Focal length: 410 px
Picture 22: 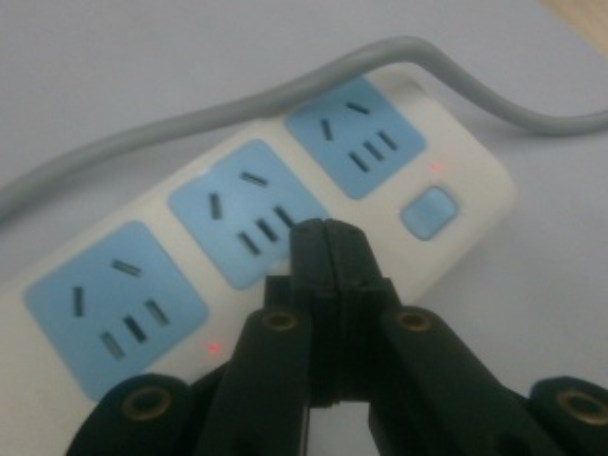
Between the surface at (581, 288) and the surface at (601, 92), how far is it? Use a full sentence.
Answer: The surface at (601, 92) and the surface at (581, 288) sit about 9.6 centimetres from each other.
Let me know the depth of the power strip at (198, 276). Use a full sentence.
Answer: In camera coordinates, the power strip at (198, 276) has a depth of 10.7 centimetres.
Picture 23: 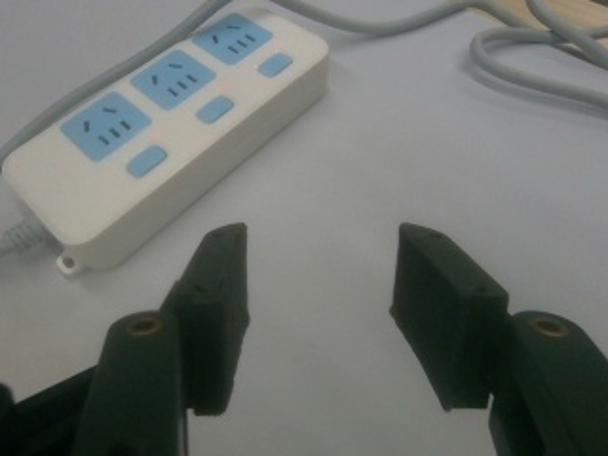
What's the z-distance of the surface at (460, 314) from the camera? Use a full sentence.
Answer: Relative to the camera, the surface at (460, 314) sits at a depth of 7.3 centimetres.
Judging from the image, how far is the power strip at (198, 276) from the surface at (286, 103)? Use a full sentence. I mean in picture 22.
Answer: The segment joining the power strip at (198, 276) and the surface at (286, 103) has a length of 5.7 centimetres.
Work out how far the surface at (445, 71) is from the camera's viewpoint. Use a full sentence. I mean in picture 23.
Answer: The surface at (445, 71) appears at a camera distance of 25.2 centimetres.
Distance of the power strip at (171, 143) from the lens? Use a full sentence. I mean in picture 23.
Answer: The camera is separated from the power strip at (171, 143) by 19.0 centimetres.
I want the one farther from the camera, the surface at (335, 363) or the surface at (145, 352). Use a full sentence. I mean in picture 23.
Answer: Of the surface at (335, 363) and the surface at (145, 352), the one with the larger depth is the surface at (335, 363).
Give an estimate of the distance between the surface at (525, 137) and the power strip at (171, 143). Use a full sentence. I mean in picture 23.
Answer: The power strip at (171, 143) lies at a distance from the surface at (525, 137) of about 18.5 centimetres.
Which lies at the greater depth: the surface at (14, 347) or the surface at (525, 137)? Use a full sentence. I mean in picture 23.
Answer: Between the surface at (14, 347) and the surface at (525, 137), the greater distance from the camera belongs to the surface at (525, 137).
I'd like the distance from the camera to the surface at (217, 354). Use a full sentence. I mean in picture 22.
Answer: The estimated depth of the surface at (217, 354) from the camera is 10.1 centimetres.
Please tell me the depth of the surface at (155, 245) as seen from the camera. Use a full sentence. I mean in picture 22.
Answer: The surface at (155, 245) sits 10.7 centimetres from the camera.
